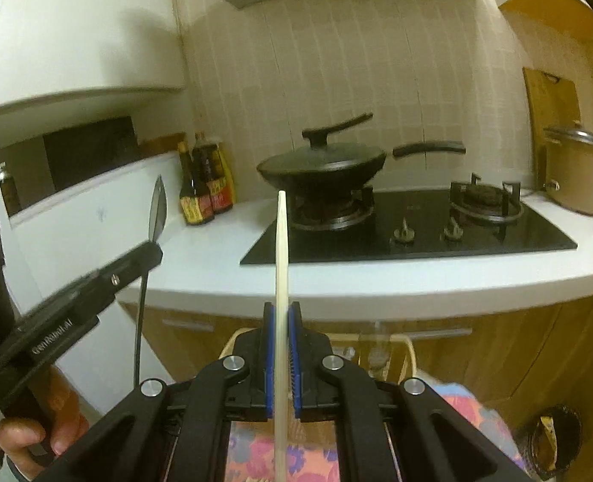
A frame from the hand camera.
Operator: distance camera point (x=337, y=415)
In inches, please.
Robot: 2.6 in
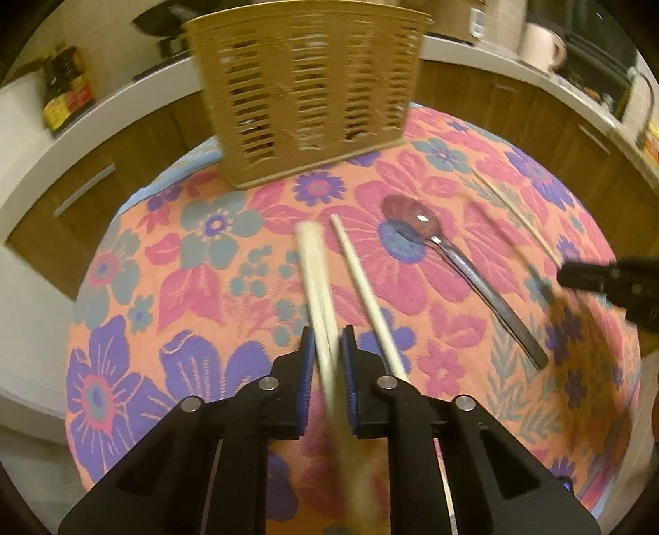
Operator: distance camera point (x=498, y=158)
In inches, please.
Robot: 9.1 in
